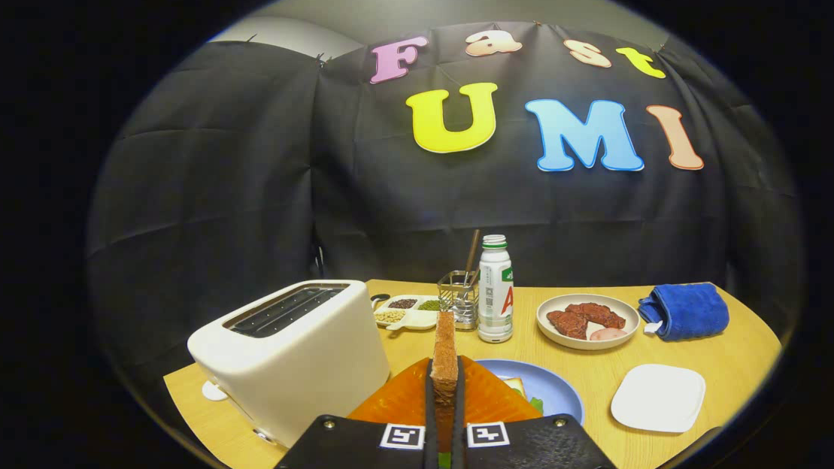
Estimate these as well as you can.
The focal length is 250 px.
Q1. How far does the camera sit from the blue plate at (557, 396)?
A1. About 235 mm

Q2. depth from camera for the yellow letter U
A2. About 746 mm

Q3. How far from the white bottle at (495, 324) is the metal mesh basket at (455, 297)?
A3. About 111 mm

